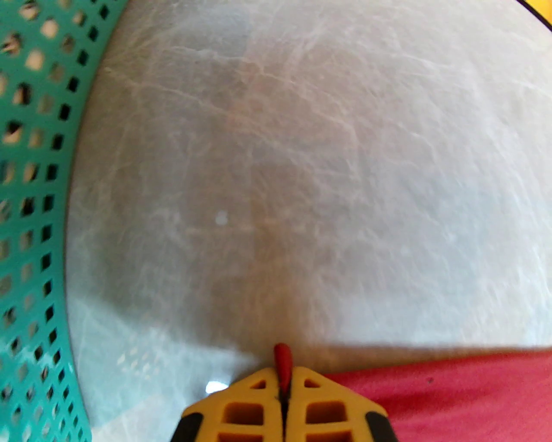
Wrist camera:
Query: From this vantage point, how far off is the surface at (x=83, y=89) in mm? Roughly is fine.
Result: 82
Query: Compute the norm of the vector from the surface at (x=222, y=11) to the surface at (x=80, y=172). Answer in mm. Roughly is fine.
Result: 87
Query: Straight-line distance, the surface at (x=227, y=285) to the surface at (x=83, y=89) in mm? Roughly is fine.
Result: 96
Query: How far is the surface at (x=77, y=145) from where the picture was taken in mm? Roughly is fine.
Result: 94
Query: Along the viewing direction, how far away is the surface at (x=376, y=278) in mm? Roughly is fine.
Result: 100
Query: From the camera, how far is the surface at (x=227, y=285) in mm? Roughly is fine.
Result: 100
